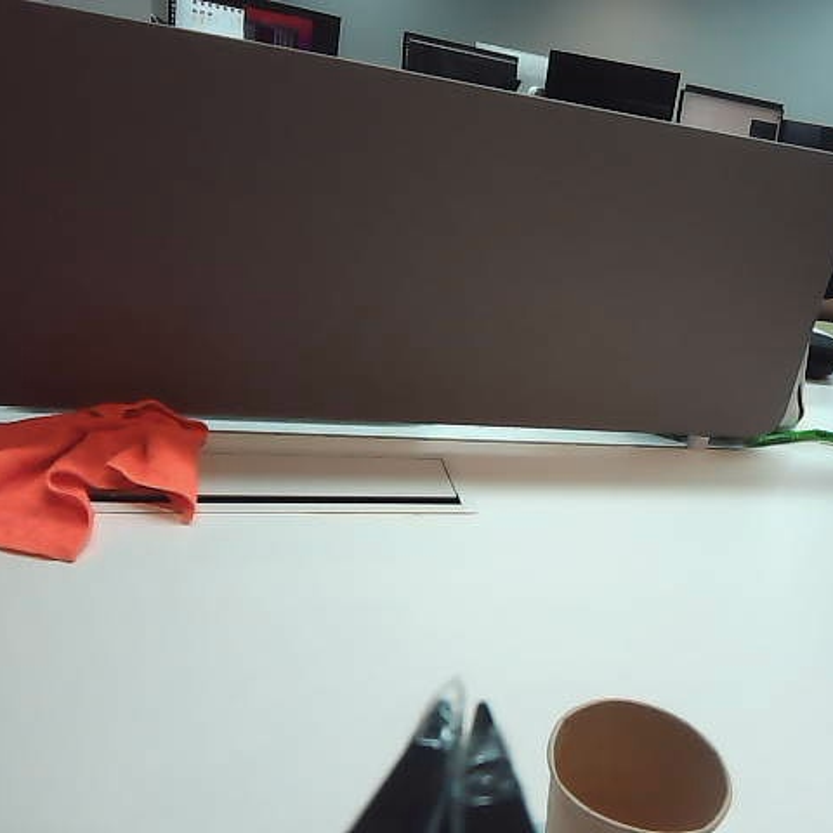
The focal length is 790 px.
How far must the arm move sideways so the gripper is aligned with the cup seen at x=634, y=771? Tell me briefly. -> About 53 millimetres right.
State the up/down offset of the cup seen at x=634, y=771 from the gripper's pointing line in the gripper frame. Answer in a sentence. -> I'd say 236 millimetres down.
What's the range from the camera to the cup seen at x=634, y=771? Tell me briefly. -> Around 360 millimetres.
